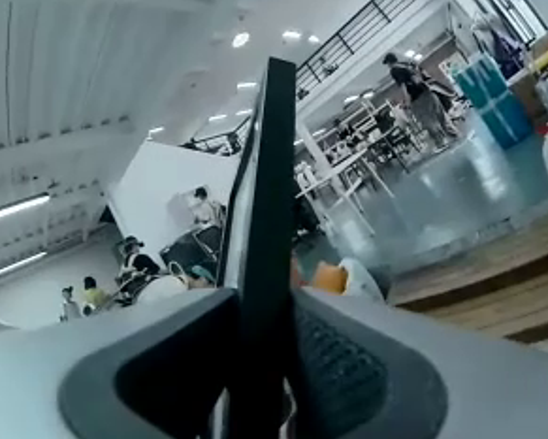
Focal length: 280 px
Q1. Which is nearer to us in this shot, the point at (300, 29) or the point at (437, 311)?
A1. point at (437, 311)

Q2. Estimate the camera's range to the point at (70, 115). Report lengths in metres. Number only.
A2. 2.32

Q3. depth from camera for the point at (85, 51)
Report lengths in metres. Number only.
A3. 1.69

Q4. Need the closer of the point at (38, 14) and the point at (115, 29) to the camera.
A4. point at (38, 14)

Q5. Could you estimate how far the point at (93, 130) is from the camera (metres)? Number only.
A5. 2.76

